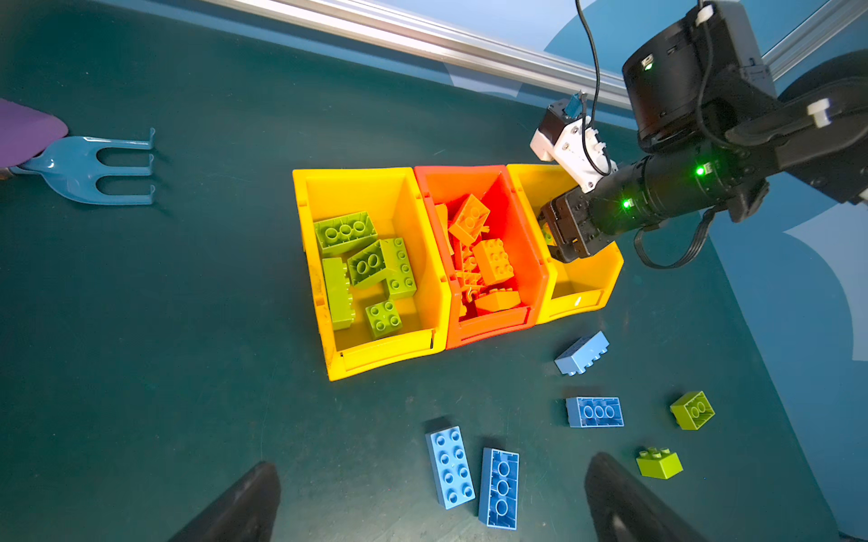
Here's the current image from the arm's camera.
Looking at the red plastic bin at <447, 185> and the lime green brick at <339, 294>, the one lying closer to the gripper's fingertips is the lime green brick.
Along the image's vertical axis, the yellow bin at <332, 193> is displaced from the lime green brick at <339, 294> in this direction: up.
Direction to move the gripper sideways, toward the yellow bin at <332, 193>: left.
